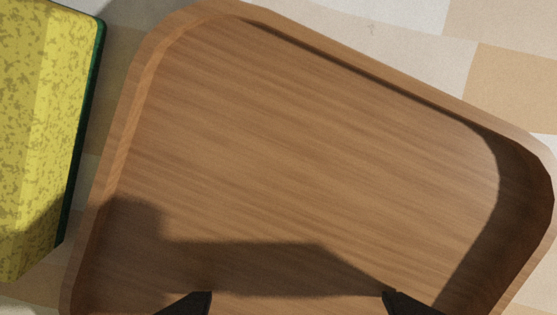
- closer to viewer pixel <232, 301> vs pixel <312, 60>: Pixel <312, 60>
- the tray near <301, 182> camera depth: 13.6 cm
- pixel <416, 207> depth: 13.9 cm
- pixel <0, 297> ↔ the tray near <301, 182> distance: 14.7 cm
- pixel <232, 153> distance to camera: 13.3 cm
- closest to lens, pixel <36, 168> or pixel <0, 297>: Pixel <36, 168>
